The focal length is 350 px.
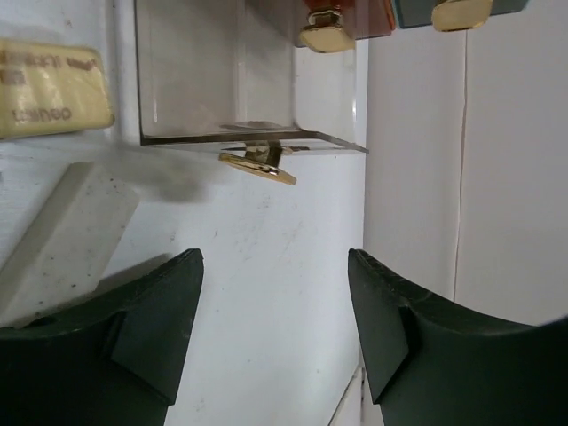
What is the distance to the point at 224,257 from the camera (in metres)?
0.184

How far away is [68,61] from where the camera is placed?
0.090 metres

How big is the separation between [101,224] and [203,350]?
0.093 metres

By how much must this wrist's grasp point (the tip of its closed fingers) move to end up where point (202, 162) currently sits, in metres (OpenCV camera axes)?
(-0.034, -0.042, 0.015)

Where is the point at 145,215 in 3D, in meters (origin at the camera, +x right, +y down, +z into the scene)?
(-0.054, -0.001, 0.133)

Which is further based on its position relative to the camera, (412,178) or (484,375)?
(412,178)

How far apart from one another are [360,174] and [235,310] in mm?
368

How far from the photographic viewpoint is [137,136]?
12.7cm

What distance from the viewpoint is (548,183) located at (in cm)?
46.6

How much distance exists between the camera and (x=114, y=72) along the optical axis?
0.386 feet

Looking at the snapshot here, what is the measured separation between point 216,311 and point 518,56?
53.4cm

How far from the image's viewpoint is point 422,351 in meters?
0.066

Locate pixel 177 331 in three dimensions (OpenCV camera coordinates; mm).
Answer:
(-36, 38, 115)

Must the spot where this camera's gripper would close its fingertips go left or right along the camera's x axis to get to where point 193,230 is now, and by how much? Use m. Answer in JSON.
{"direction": "left", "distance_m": 0.037}

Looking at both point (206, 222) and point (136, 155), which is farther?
point (206, 222)

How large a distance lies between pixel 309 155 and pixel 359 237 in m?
0.255

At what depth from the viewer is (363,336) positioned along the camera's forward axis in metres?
0.119

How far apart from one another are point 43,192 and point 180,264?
4.7 centimetres

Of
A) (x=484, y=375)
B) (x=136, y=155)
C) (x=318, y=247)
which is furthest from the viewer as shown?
(x=318, y=247)

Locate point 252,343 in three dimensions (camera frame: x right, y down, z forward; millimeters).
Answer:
(-21, 78, 218)

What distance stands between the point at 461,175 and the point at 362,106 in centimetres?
17.6

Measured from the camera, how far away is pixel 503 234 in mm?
488

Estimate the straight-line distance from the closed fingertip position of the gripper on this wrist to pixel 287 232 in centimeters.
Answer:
11.4

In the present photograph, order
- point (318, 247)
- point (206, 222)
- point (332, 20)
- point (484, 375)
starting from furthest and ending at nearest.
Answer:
point (318, 247), point (332, 20), point (206, 222), point (484, 375)

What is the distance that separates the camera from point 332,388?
0.405 metres

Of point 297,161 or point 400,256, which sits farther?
point 400,256

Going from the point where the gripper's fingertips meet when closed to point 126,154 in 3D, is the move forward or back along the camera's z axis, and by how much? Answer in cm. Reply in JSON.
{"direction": "back", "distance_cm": 2.6}
